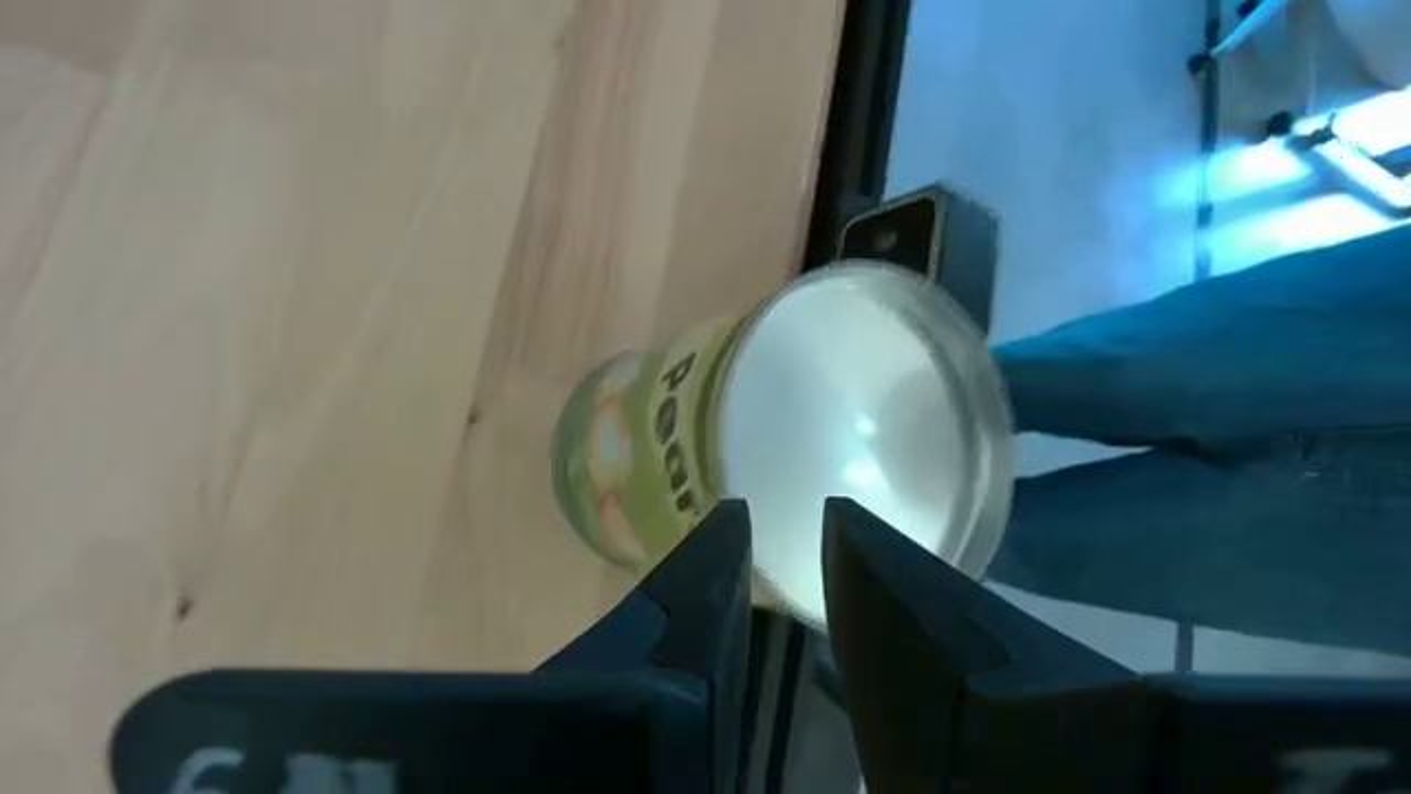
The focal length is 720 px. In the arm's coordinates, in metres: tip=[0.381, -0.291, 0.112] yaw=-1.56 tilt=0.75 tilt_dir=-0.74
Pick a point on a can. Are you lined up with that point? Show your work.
Can: at (821, 398)
Where the gripper would land if it went straight down: (620, 529)
Error right in the picture: about 0.015 m
Error up in the picture: about 0.023 m
Picture right, in the arm's axes = (cos(yaw), sin(yaw)) = (cos(-1.56), sin(-1.56)) = (0.011, -1.000)
Picture up, in the arm's axes = (-sin(yaw), cos(yaw)) = (1.000, 0.011)
Move = error right * picture right + error up * picture up = 0.015 * (0.011, -1.000) + 0.023 * (1.000, 0.011) = (0.023, -0.015) m
Goal = tip + move = (0.381, -0.291) + (0.023, -0.015) = (0.404, -0.306) m
Distance to move = sqrt(0.023^2 + (-0.015)^2) = 0.027 m
Lined up (within 0.02 m)? 0.027 >= 0.02, so no
